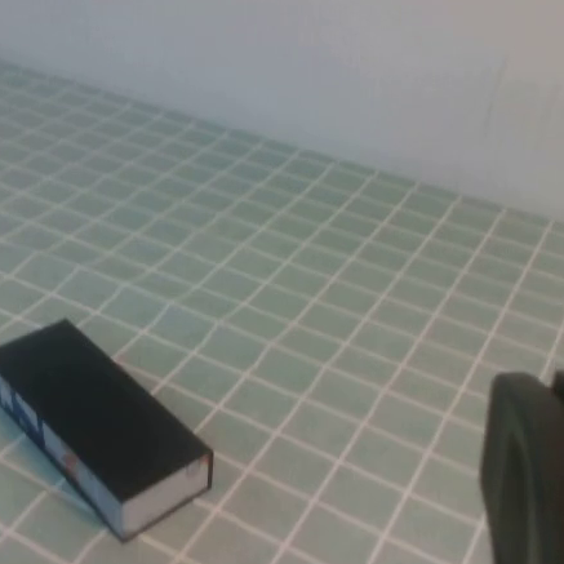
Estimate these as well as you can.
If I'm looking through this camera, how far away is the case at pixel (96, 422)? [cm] 51.1 cm
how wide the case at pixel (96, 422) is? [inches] 2.9 in
